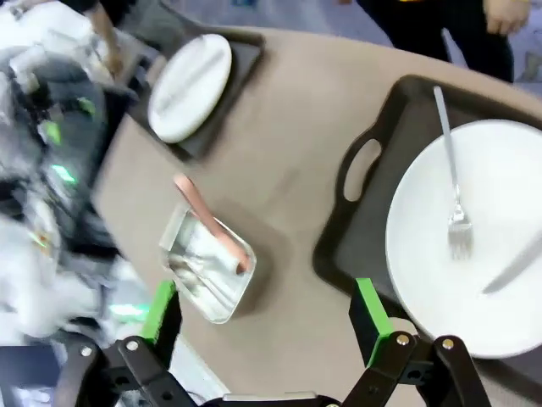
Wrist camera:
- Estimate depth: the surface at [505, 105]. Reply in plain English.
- The camera is 28.2 cm from the surface at [505, 105].
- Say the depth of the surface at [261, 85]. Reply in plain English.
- The depth is 53.0 cm.
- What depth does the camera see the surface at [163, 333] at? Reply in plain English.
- I'd estimate 11.1 cm.
